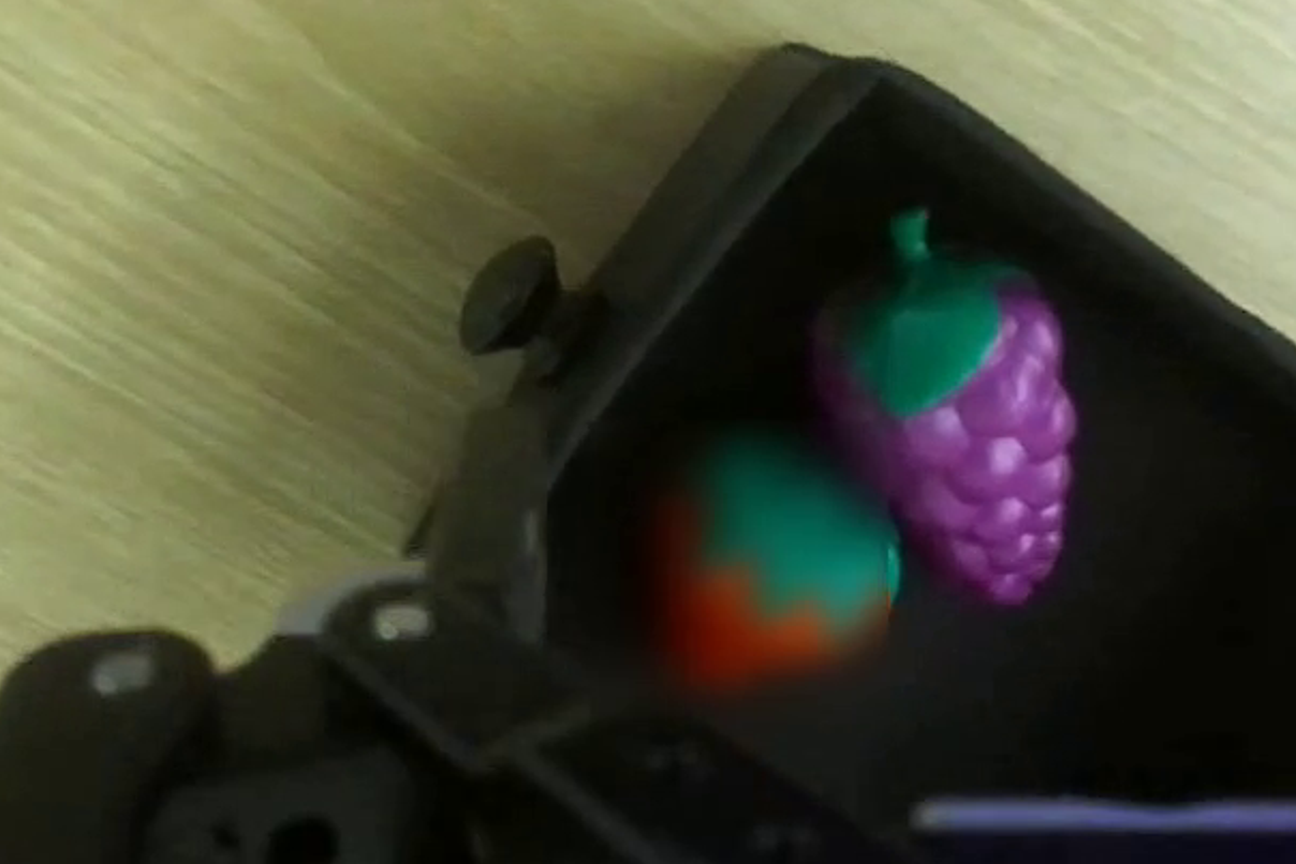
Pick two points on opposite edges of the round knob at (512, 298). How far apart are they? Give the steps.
Physical span ≈ 2.2 cm
Endpoints: (464, 347), (555, 256)
Span in pixels = √((555 − 464)² + (347 − 256)²) = 129 px
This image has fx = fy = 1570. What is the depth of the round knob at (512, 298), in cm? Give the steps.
Distance = focal length × physical span / span in pixels = 1570 × 2.2 / 129 = 26.8 cm
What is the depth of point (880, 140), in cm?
29.4
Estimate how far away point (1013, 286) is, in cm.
26.6
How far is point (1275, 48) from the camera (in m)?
0.315
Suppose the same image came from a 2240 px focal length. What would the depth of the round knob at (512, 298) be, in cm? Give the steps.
Distance = focal length × physical span / span in pixels = 2240 × 2.2 / 129 = 38.2 cm
